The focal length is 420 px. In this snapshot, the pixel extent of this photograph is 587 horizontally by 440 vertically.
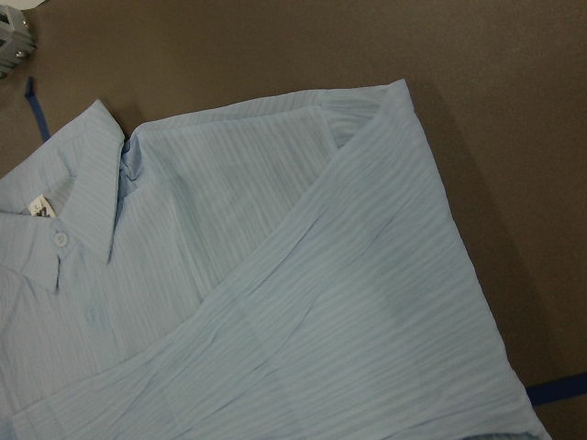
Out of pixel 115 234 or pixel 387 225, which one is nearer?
pixel 387 225

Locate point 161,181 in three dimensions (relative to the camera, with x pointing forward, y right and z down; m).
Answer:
(0.314, -0.098, -0.028)

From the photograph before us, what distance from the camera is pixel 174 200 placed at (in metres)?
0.31

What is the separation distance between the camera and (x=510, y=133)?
0.735ft

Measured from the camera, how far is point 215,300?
0.29 m

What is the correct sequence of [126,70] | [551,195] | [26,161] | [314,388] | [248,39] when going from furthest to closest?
[26,161] > [126,70] > [248,39] > [314,388] > [551,195]

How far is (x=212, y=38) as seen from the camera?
11.82 inches

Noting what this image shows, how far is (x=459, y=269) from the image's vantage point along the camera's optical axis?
220mm

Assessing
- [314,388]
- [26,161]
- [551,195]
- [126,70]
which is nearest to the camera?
[551,195]

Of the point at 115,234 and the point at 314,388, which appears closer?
the point at 314,388

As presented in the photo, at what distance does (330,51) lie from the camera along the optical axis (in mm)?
265

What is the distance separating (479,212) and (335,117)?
100 mm

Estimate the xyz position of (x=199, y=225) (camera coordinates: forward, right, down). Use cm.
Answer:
(30.2, -6.8, 0.5)

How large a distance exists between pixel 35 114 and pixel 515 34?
1.236 ft

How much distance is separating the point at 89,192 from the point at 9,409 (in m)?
0.22

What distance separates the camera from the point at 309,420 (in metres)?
0.26

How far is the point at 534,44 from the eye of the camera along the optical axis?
0.721 feet

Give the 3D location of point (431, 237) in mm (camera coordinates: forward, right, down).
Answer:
(228, 73, 10)

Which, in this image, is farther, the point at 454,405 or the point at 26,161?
the point at 26,161

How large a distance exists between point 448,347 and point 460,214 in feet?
0.24

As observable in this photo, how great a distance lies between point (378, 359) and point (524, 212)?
11.4 centimetres

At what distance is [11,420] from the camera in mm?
384

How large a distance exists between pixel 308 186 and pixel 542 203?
0.13 m
